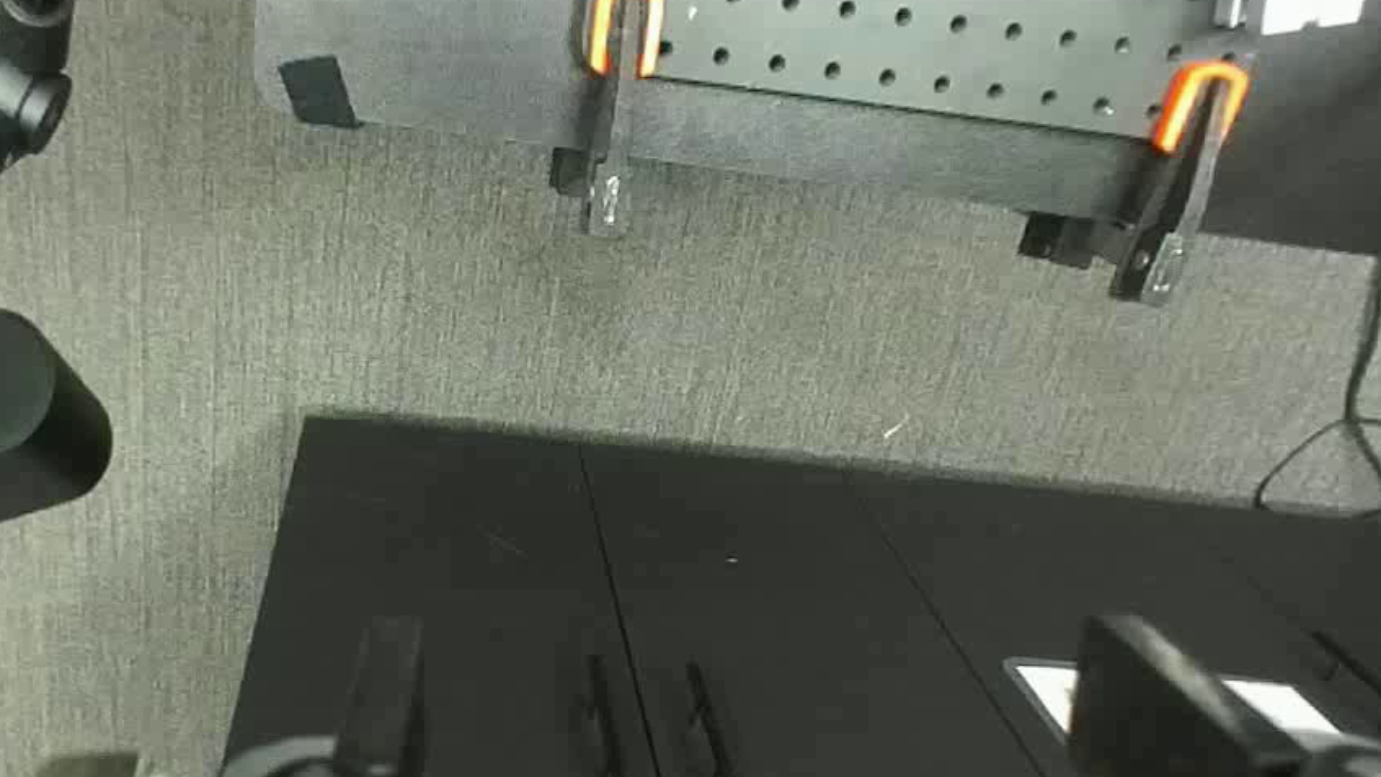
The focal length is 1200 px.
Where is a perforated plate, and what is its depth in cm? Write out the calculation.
Location: (1024, 36)
Edges: (665, 43), (1246, 43)
Span in the image = 1246 - 665 = 581 px
Physical span: about 27.0 cm
Distance = focal length * physical span / span in the image = 1200 * 27.0 / 581 = 55.8 cm
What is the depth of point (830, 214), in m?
1.38
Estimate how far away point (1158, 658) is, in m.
0.14
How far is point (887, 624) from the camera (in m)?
1.13
